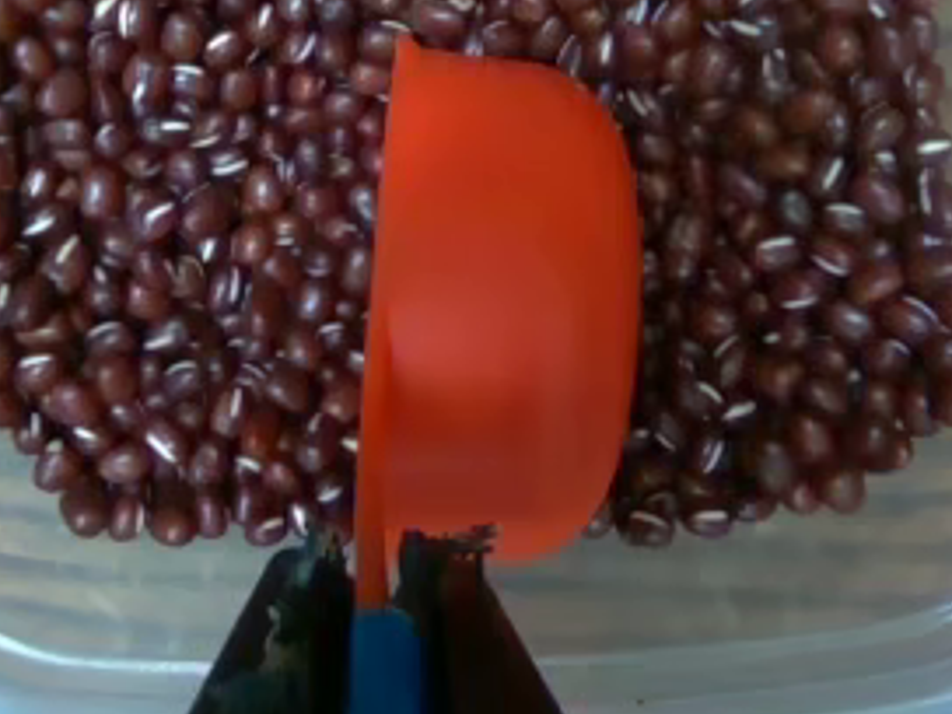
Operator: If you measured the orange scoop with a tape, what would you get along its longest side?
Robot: 52 millimetres, roughly.
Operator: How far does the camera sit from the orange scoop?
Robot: 112 millimetres.
